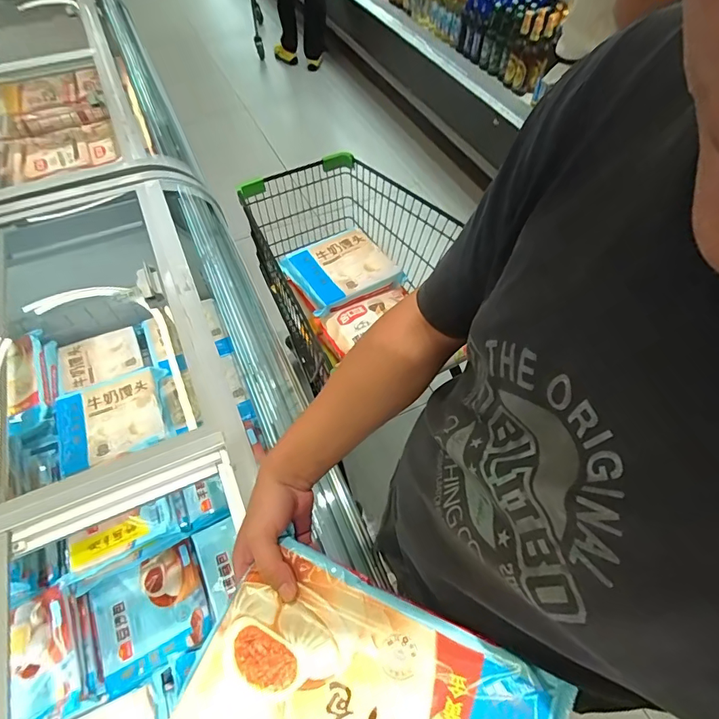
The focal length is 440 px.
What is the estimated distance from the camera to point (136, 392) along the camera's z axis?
1.076 metres

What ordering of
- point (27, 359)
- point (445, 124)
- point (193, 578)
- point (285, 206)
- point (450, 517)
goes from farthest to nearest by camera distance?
point (445, 124) → point (285, 206) → point (27, 359) → point (193, 578) → point (450, 517)

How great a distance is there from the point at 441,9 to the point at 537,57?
2.008ft

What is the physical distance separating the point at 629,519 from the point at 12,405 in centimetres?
124.4

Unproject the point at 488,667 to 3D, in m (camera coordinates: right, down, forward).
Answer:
(0.104, 0.248, 0.351)

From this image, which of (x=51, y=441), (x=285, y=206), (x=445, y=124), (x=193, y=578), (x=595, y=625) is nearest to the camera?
(x=595, y=625)

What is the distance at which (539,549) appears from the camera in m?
0.270

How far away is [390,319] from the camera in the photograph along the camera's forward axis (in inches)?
19.16

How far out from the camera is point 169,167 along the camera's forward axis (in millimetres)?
1104

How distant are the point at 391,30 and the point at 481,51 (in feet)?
1.996

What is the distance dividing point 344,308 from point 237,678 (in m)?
0.824

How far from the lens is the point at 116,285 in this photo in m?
1.224

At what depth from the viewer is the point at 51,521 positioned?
61.2 cm

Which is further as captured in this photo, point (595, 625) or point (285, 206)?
point (285, 206)

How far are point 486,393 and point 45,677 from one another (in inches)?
35.64

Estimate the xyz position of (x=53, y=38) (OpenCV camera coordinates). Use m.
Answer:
(-1.146, -1.202, 1.636)

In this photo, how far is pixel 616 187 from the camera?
0.233 m

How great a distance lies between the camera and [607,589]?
220 mm

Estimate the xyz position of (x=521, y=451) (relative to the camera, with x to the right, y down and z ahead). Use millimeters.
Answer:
(111, 63, 301)

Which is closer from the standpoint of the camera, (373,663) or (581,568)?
(581,568)

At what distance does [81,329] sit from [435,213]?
3.341ft

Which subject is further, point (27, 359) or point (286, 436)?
point (27, 359)

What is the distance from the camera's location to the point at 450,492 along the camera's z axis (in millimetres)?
372
